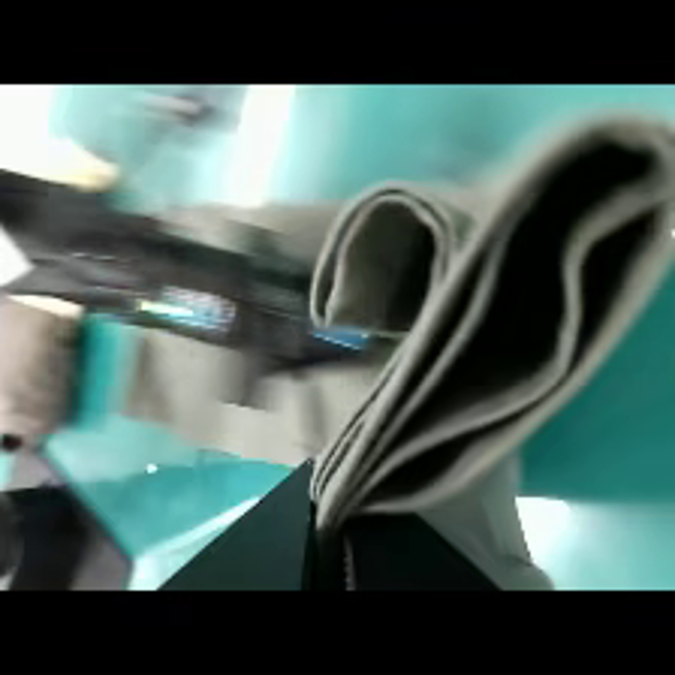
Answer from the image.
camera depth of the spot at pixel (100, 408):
27.3 in
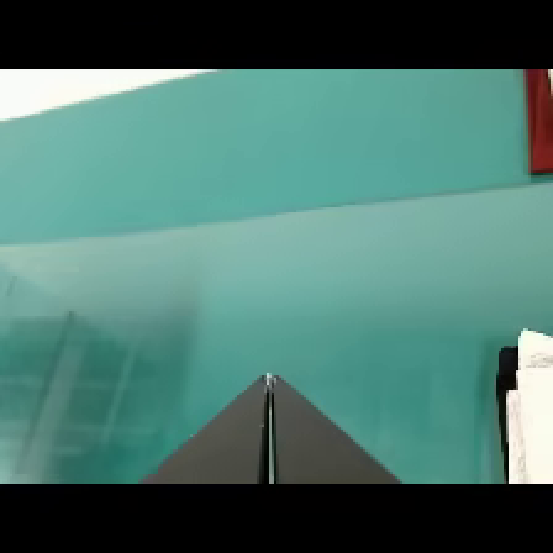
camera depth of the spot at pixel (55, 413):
28.1 in
